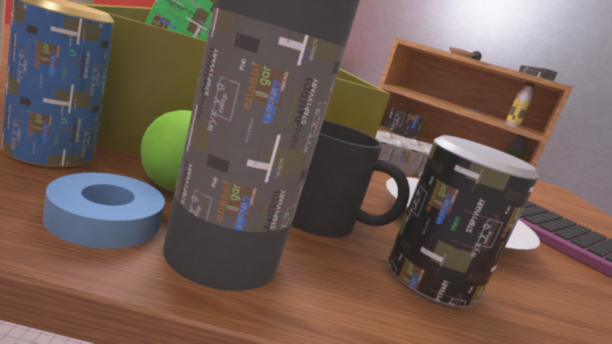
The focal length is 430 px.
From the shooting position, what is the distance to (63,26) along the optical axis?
29.6 cm

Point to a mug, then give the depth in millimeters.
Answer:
[345, 183], 345 millimeters

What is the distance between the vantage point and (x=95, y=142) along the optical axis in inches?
14.03

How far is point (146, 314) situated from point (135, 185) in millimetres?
113

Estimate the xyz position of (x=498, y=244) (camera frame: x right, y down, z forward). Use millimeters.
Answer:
(131, 50, 293)

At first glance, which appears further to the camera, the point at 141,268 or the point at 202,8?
the point at 202,8

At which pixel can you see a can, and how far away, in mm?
(460,220), 286 mm

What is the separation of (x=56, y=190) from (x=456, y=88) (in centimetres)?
183.1

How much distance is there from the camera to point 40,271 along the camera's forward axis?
0.726ft

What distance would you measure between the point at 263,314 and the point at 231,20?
0.519 ft

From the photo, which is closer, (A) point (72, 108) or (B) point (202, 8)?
(A) point (72, 108)

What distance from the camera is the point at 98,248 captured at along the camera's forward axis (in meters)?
0.25

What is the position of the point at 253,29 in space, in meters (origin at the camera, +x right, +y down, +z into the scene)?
(-0.026, -0.069, 0.208)

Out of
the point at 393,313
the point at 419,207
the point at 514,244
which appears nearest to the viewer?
the point at 393,313

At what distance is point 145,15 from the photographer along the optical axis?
66.1 cm

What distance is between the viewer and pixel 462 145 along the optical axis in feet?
0.99

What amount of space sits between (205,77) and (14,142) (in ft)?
0.62

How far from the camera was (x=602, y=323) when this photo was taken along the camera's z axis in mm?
356

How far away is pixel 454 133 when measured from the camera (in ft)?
6.21
